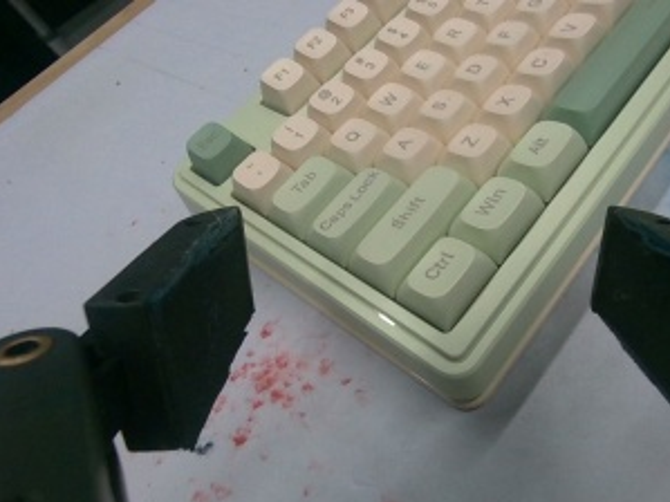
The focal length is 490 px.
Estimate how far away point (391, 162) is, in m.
0.150
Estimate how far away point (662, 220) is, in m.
0.093
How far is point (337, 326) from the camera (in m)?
0.160
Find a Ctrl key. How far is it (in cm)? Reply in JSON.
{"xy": [444, 276], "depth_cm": 12.3}
